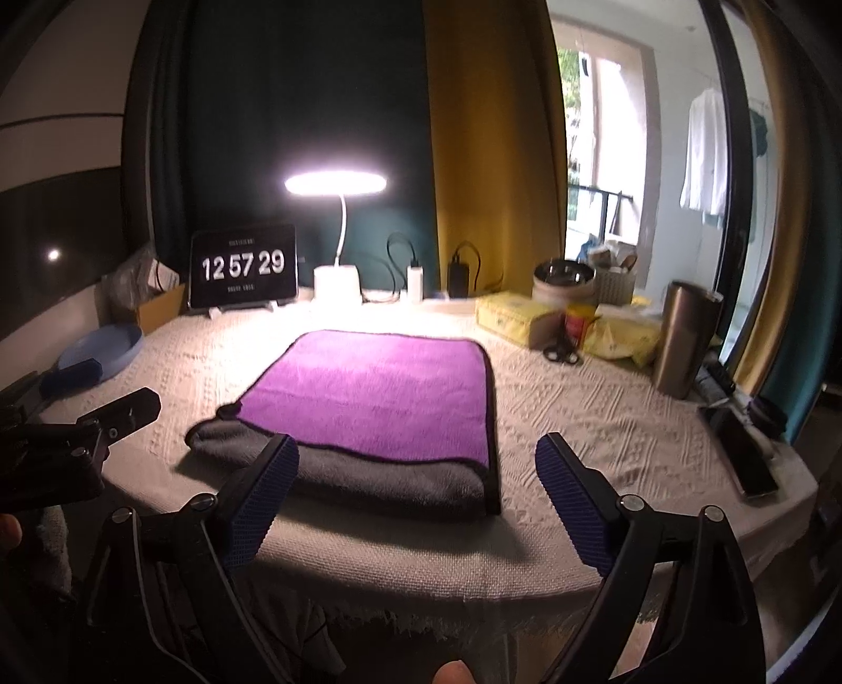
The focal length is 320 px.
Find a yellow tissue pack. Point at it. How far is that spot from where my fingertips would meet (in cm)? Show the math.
Where the fingertips would meet: pixel (420, 433), depth ≈ 12.9 cm
Yellow tissue pack: pixel (530, 324), depth ≈ 46.5 cm
Forward = object depth − fingertip depth = 46.5 − 12.9 = 33.6 cm
Right of the fingertips ≈ 16.8 cm
Down from the fingertips ≈ -6.7 cm
Total distance = √(forward² + right² + down²) = √(33.6² + 16.8² + (-6.7)²) = 38.2 cm
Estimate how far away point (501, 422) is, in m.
0.331
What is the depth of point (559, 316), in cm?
50.5
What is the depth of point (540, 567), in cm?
17.8
